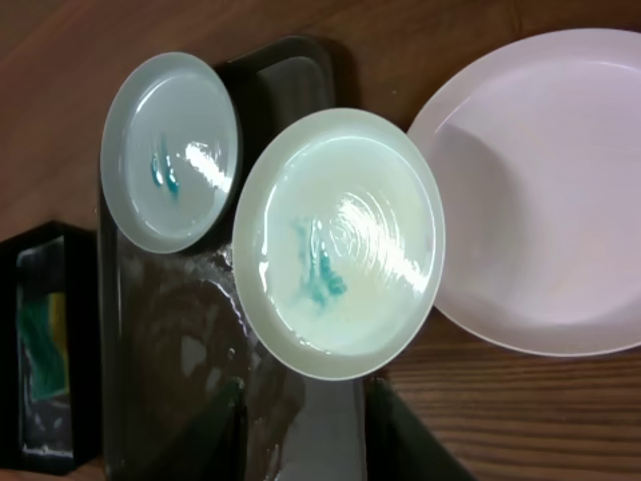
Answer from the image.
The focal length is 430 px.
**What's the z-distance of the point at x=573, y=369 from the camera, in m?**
0.25 m

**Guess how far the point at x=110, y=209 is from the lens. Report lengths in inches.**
18 in

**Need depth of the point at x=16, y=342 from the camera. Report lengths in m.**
0.54 m

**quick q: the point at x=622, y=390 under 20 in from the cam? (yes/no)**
Yes

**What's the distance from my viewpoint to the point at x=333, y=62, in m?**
0.35 m

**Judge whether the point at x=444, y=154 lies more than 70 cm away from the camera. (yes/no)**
No

